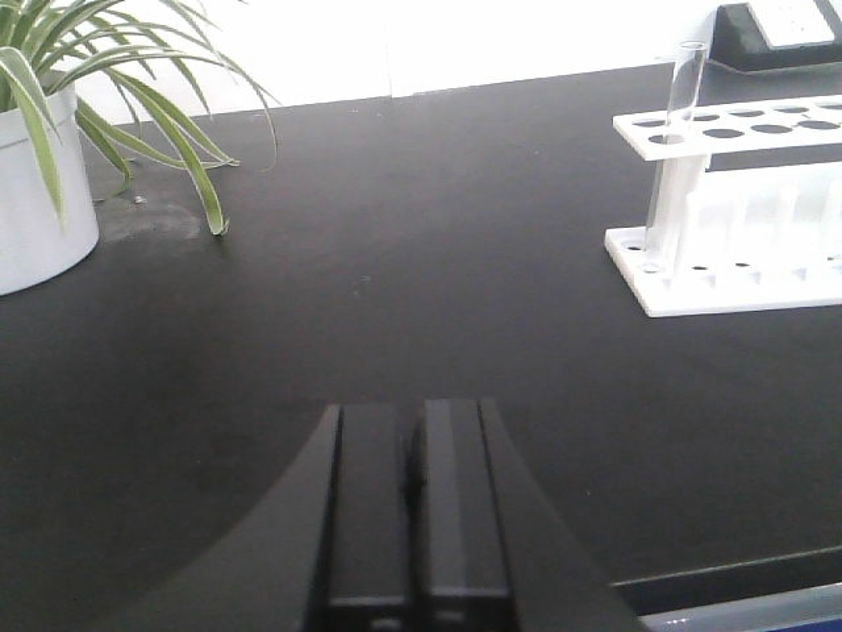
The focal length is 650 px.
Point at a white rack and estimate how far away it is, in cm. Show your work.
Pixel: (743, 240)
Opposite edges: (719, 106), (732, 311)
Size in the image = √((732 - 719)² + (311 - 106)²) = 205 px
Physical size ≈ 13.5 cm
Depth = focal length × physical size / size in the image = 650 × 13.5 / 205 = 42.8 cm
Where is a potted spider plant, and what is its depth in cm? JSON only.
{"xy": [57, 42], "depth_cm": 48.4}
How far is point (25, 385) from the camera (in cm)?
38.7
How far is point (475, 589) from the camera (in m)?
0.072
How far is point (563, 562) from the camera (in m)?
0.075
